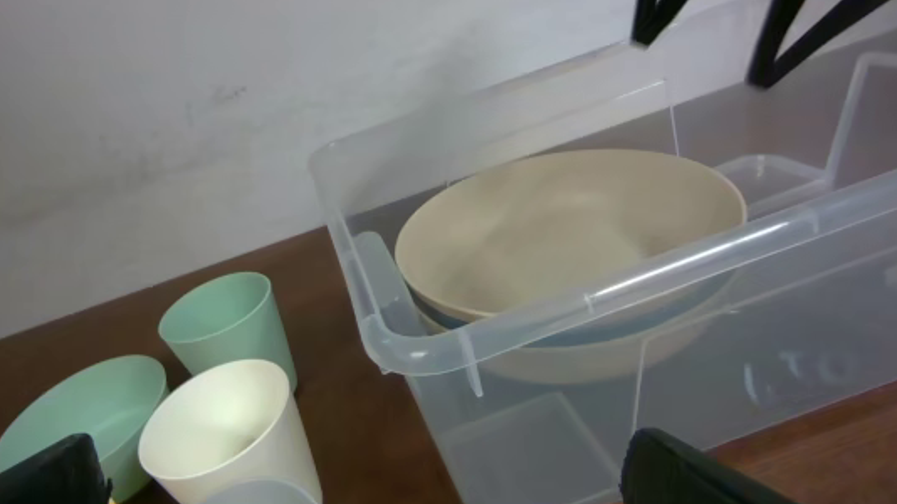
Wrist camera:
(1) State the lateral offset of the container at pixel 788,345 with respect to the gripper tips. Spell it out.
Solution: eighteen centimetres right
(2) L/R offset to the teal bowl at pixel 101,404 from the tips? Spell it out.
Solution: twenty centimetres left
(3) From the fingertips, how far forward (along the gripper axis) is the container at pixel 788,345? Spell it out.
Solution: twelve centimetres
